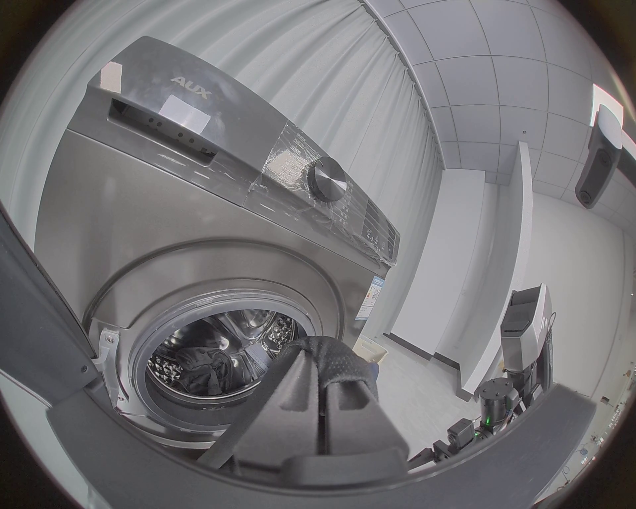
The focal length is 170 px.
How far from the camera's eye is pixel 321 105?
73.9 cm

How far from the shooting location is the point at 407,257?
1.949 m

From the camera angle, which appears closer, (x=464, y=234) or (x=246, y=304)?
(x=246, y=304)

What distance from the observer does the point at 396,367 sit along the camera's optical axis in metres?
1.424

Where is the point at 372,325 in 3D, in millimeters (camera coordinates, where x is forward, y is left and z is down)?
(1848, -626, 816)

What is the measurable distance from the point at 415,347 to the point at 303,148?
2681 mm

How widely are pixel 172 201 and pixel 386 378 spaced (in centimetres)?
164.7

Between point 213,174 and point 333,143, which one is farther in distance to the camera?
point 333,143

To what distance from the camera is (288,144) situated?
0.175 m

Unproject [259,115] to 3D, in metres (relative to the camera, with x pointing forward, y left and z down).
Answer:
(0.146, 0.061, -0.147)

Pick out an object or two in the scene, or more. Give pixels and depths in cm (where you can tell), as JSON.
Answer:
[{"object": "tiled ceiling", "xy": [516, 59]}, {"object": "pale grey curtain", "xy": [318, 85]}, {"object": "white partition", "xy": [445, 257], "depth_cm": 214.3}]

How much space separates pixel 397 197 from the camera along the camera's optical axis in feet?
4.691

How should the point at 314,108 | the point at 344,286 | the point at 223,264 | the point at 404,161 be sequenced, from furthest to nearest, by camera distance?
the point at 404,161, the point at 314,108, the point at 344,286, the point at 223,264

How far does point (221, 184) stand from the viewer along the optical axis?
0.144 meters

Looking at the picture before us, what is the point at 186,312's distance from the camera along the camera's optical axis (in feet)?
0.509

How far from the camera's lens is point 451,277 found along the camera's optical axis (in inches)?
79.67

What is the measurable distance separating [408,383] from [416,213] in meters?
1.774

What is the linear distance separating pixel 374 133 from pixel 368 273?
1.172 m
